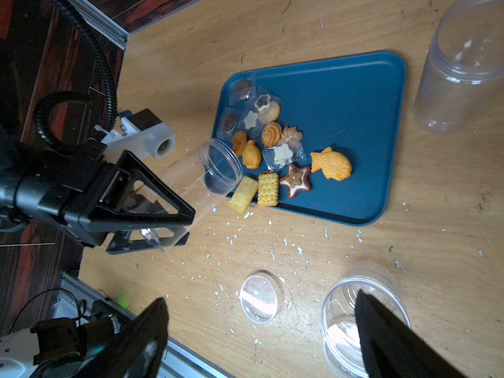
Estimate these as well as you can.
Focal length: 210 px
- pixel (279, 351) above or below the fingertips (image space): Below.
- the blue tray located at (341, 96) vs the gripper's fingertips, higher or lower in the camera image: Higher.
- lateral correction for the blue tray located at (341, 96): Right.
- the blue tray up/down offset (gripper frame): Up: 2.4 inches.
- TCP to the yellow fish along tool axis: 8.2 inches.
